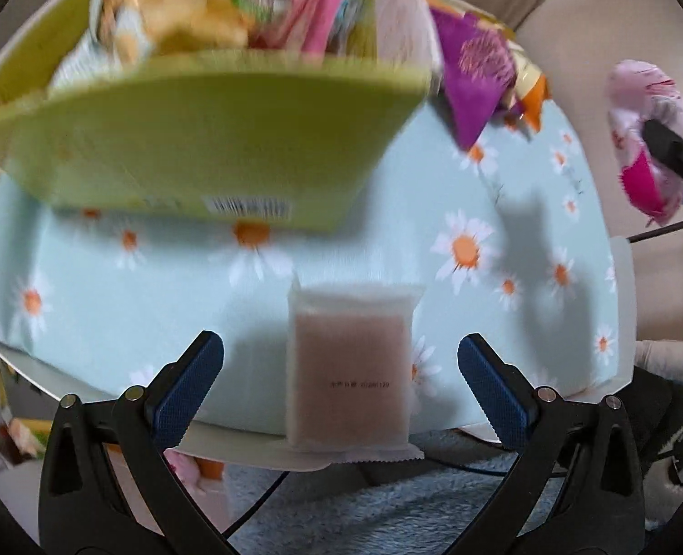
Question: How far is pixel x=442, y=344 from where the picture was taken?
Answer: ~0.175 metres

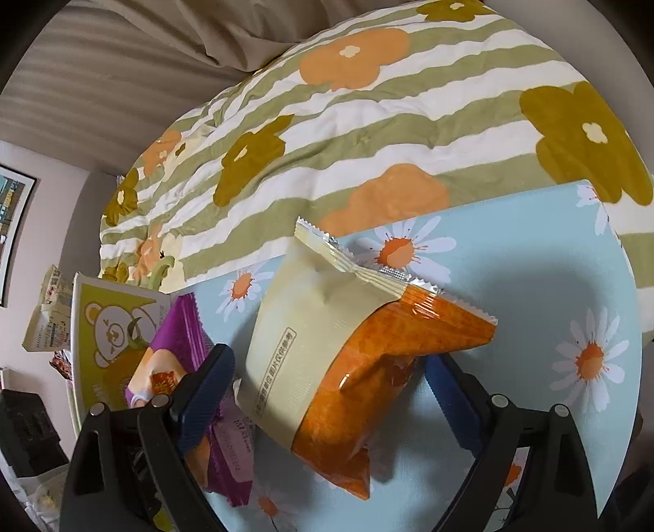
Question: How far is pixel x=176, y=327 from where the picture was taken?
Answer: ~0.121 metres

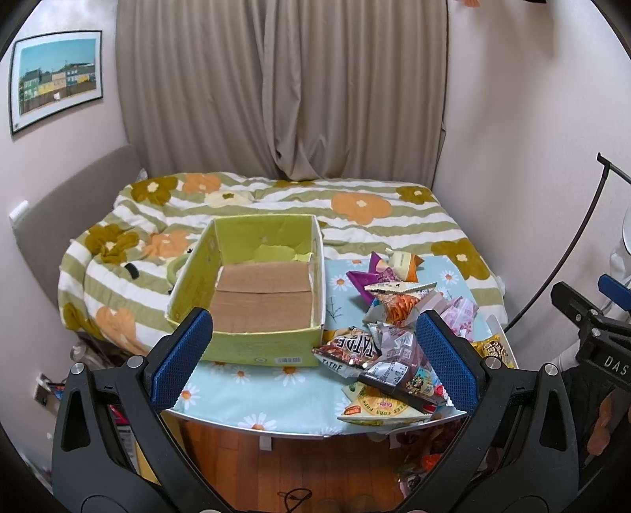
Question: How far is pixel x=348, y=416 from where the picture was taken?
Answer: ~0.253 metres

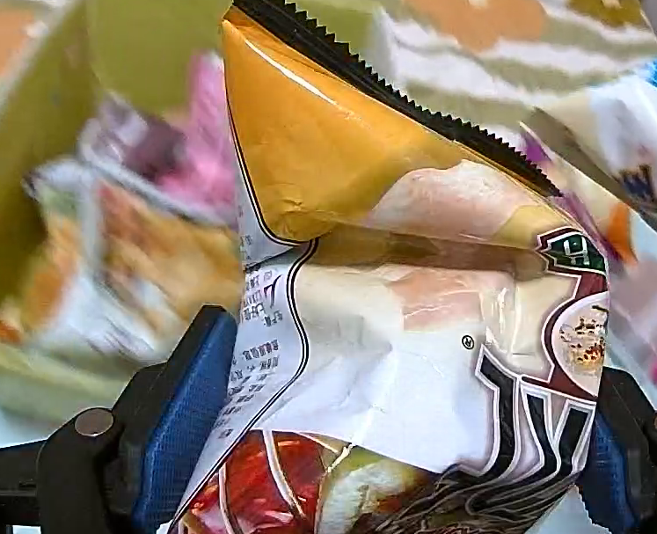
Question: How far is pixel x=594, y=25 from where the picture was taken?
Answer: ~1.013 metres

